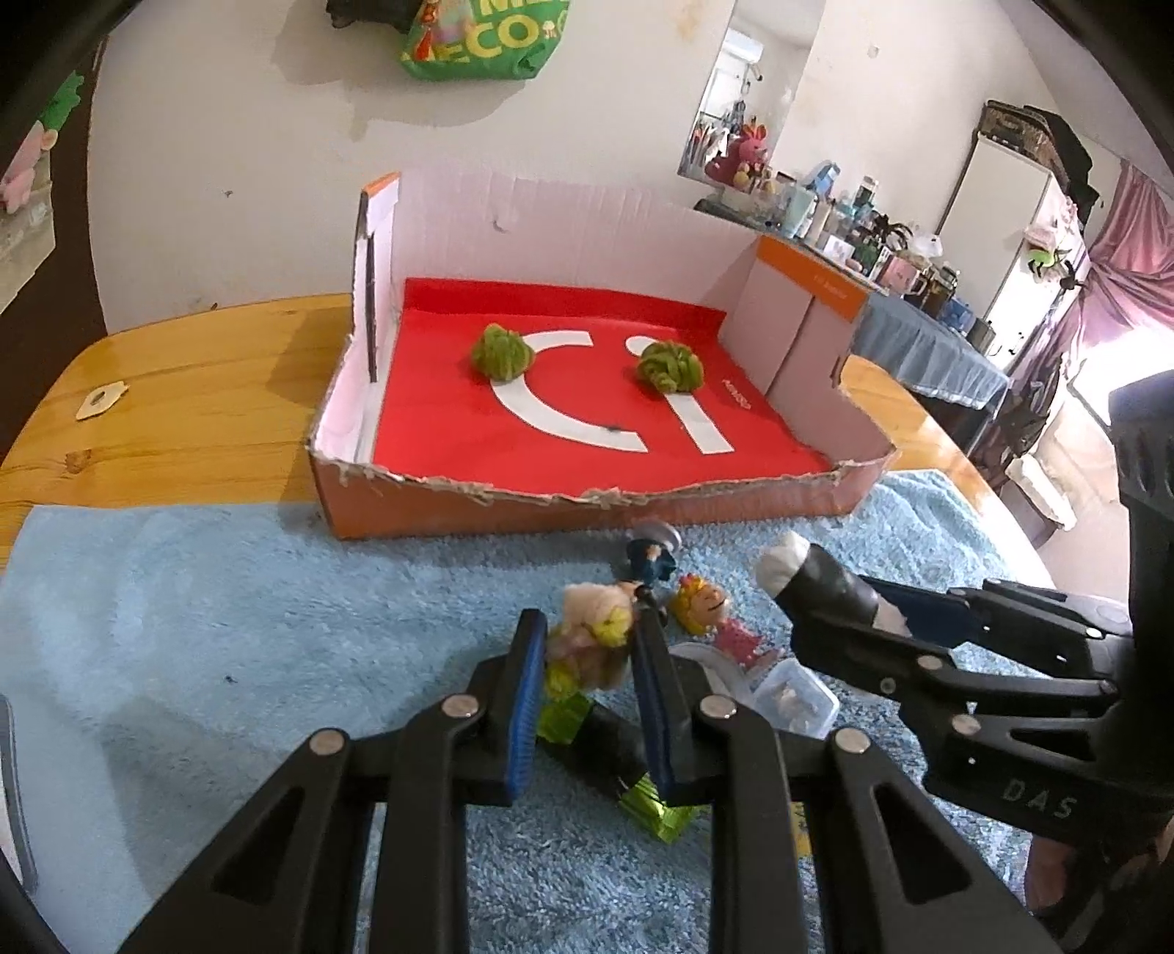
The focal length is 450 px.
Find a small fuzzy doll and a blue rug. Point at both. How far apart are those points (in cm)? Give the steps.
Small fuzzy doll: pixel (588, 647), depth ≈ 11.4 cm
Blue rug: pixel (258, 610), depth ≈ 13.1 cm
Offset in the image plane ≈ 12.2 cm
Depth offset = 13.1 - 11.4 = 1.7 cm
Total distance = √(offset in the image plane² + depth offset²) = √(12.2² + 1.7²) = 12.3 cm
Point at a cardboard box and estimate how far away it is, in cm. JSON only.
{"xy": [784, 310], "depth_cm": 28.7}
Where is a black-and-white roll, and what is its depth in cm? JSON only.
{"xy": [797, 571], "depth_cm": 12.2}
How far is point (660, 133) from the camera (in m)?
0.906
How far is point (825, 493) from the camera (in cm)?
20.7
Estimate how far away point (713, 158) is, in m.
1.001
